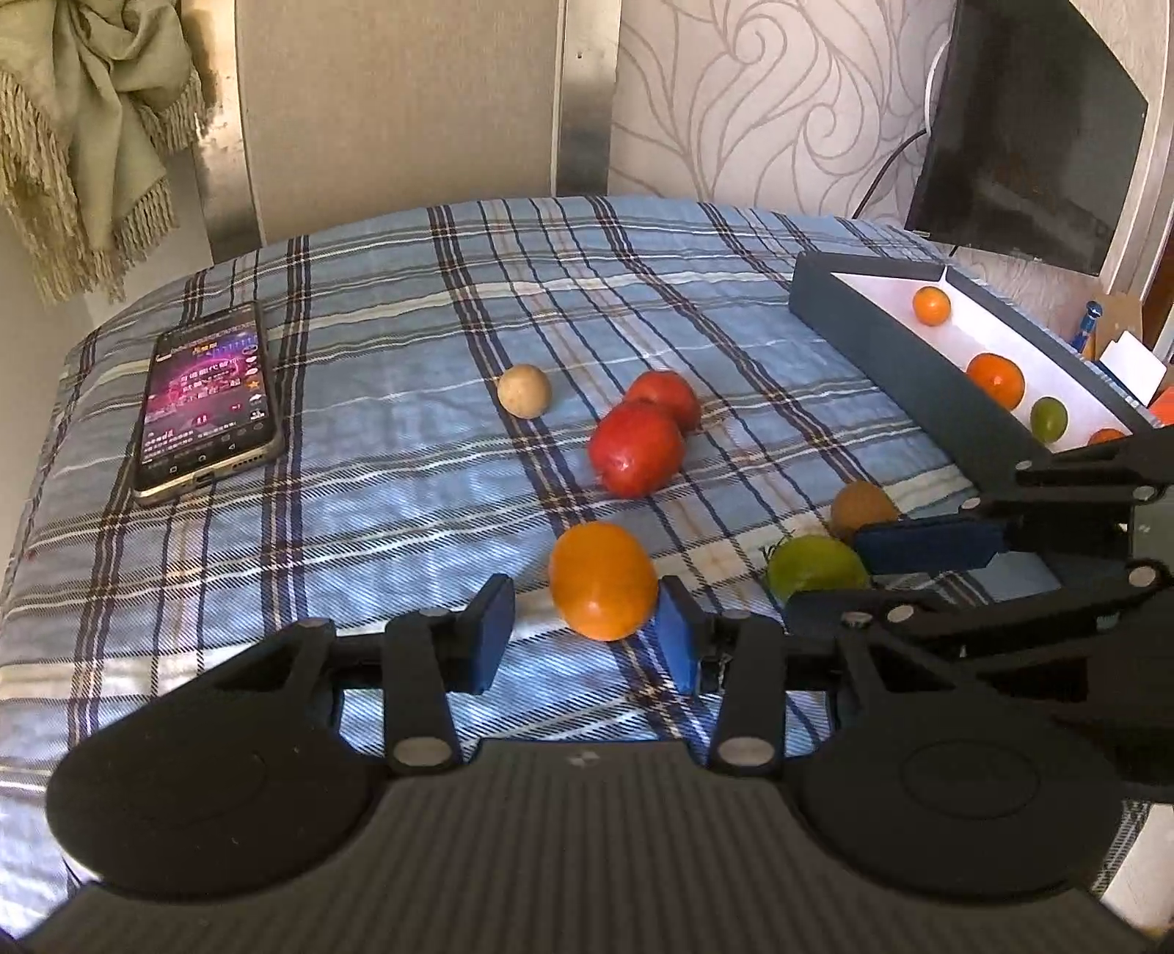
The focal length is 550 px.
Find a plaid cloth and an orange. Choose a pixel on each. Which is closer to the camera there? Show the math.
Plaid cloth: pixel (405, 488), depth: about 20.0 cm
Orange: pixel (601, 571), depth: about 14.4 cm
Comparison: 14.4 < 20.0
Answer: orange
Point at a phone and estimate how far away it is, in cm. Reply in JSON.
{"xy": [210, 422], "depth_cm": 21.0}
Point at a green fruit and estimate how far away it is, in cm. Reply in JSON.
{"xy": [805, 561], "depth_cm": 16.3}
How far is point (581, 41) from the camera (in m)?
0.383
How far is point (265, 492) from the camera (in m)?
0.192
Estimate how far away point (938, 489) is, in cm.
21.8
